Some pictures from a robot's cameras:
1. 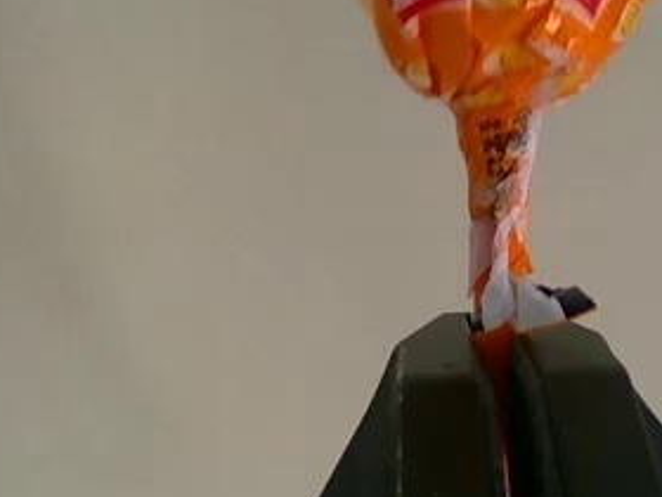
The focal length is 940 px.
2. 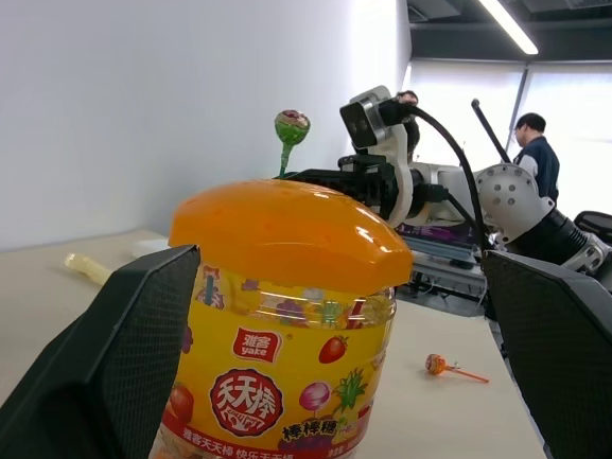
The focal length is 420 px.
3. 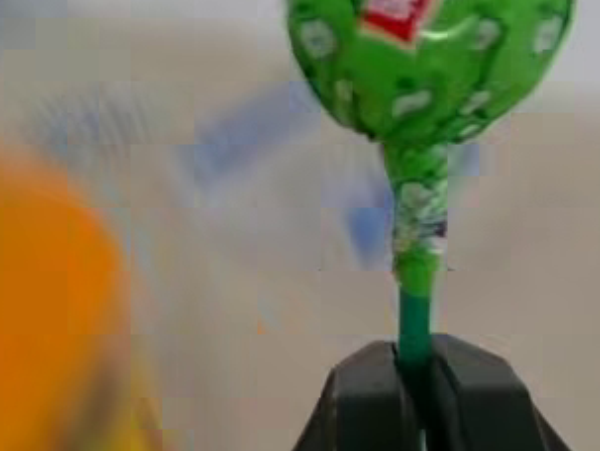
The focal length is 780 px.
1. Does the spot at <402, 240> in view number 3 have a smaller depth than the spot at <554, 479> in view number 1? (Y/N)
N
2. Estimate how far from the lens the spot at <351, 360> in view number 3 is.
around 0.087 m
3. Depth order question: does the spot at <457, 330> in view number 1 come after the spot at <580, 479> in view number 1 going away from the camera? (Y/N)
Y
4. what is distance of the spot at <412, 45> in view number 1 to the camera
around 0.105 m
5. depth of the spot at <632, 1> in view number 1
around 0.105 m
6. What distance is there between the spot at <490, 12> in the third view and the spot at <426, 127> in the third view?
around 0.014 m
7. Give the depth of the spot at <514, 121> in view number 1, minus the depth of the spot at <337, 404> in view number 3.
0.030 m
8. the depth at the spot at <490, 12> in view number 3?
around 0.088 m
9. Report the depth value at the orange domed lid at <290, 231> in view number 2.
around 0.159 m
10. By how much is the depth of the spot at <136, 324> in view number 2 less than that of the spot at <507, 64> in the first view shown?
0.035 m
